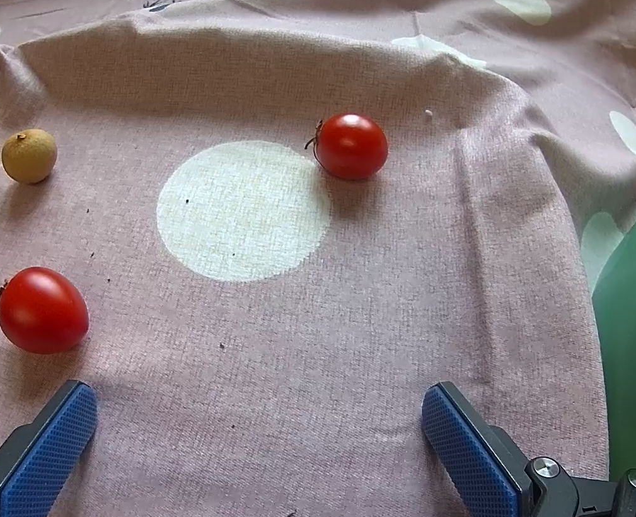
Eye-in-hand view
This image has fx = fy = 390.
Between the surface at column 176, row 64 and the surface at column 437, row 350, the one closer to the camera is the surface at column 437, row 350.
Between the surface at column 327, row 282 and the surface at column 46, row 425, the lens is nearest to the surface at column 46, row 425.
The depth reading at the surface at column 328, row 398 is 0.111 metres.
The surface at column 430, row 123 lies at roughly 0.170 metres from the camera.
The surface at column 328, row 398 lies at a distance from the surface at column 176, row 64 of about 0.163 metres.
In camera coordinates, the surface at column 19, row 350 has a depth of 0.102 metres.
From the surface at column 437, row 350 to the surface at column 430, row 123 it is 0.106 metres.
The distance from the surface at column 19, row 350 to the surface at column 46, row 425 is 0.050 metres.
